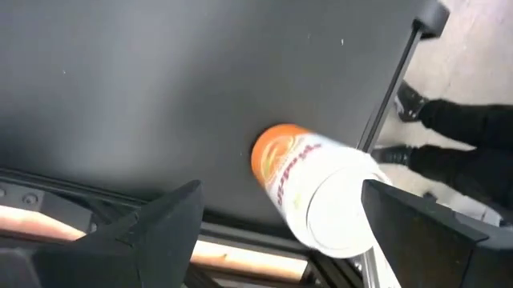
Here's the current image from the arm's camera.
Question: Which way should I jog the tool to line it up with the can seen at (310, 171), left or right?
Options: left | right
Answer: right

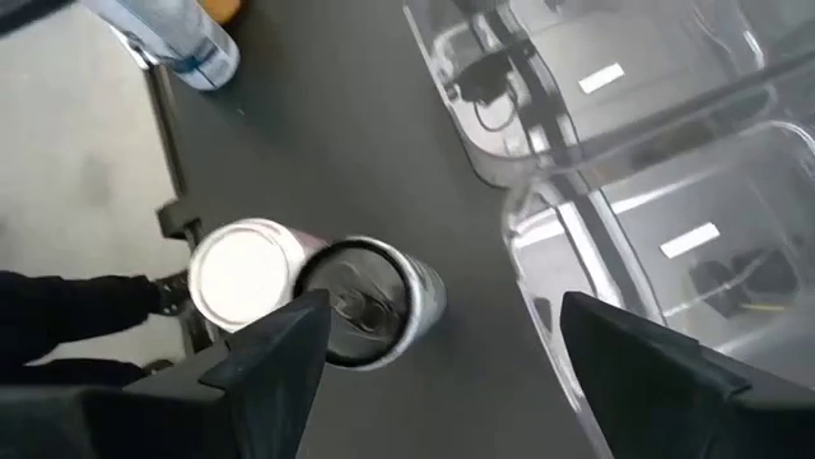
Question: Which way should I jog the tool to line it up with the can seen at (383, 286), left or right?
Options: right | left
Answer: left

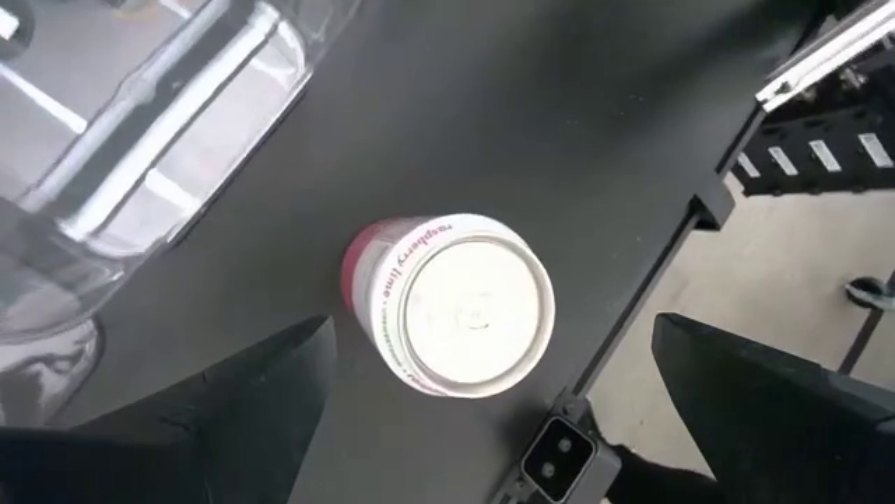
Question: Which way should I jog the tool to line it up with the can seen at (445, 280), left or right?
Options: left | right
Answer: left

